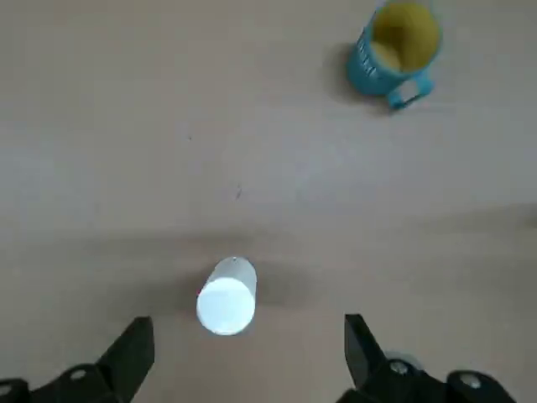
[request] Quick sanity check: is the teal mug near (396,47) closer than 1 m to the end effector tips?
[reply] Yes
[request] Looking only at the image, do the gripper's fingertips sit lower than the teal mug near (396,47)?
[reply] Yes
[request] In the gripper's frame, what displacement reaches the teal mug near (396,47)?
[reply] 0.171 m to the right, 0.223 m up, 0.287 m forward
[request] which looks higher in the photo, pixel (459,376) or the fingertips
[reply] The fingertips
